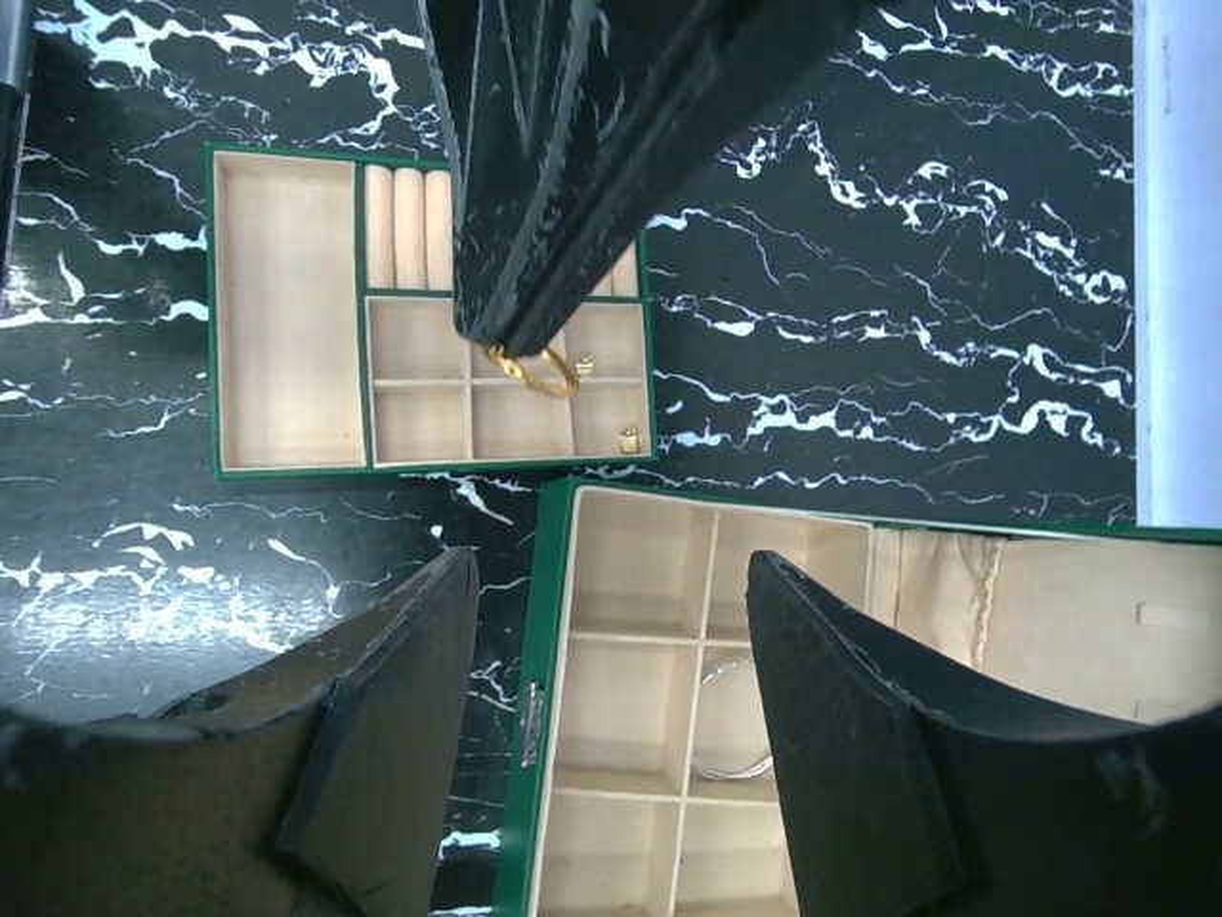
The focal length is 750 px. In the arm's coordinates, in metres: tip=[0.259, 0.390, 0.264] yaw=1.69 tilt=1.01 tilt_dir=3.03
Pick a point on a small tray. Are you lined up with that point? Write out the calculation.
Small tray: pixel (289, 230)
Spot straight below the gripper: (446, 551)
Error right in the picture ≈ -0.080 m
Error up in the picture ≈ 0.158 m
Picture right, in the arm's axes = (cos(yaw), sin(yaw)) = (cos(1.69), sin(1.69)) = (-0.119, 0.993)
Picture up, in the arm's axes = (-sin(yaw), cos(yaw)) = (-0.993, -0.119)
Move = error right × picture right + error up × picture up = -0.080 × (-0.119, 0.993) + 0.158 × (-0.993, -0.119) = (-0.147, -0.098) m
New position = tip + move = (0.259, 0.390) + (-0.147, -0.098) = (0.112, 0.292) m
Length of the move = √((-0.147)² + (-0.098)²) = 0.177 m
Lined up (within 0.02 m)? 0.177 ≥ 0.02, so no
